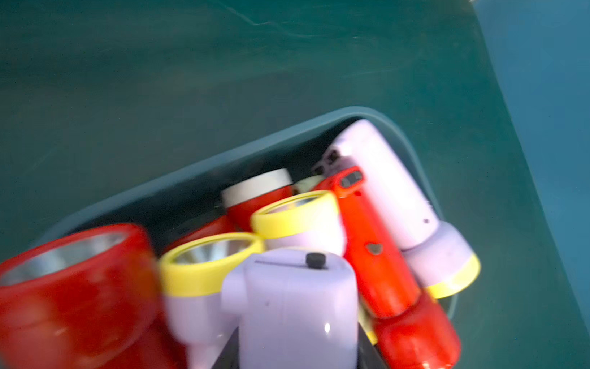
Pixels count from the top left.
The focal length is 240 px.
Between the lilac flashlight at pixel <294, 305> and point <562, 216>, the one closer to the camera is the lilac flashlight at pixel <294, 305>.
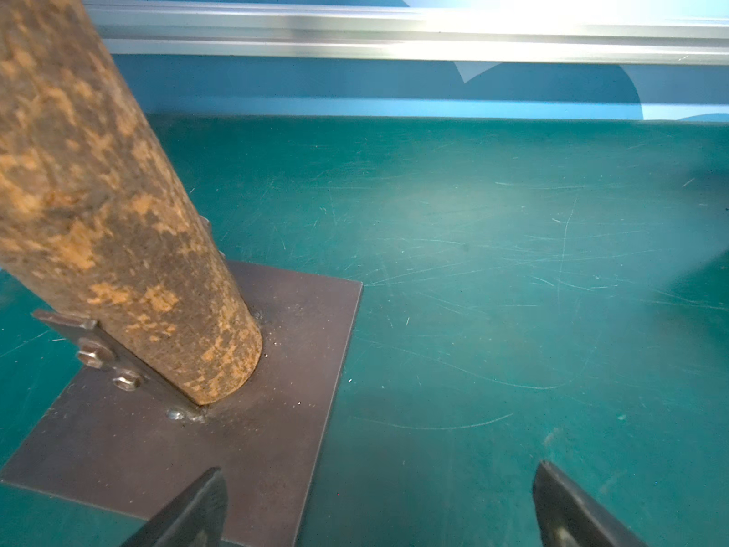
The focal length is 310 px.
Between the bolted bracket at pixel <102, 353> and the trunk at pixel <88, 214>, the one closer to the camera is the trunk.
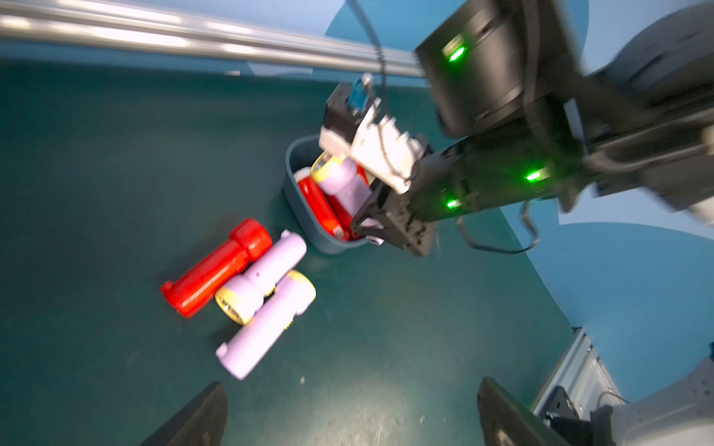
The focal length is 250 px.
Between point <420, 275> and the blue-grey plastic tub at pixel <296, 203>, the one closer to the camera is the blue-grey plastic tub at pixel <296, 203>.
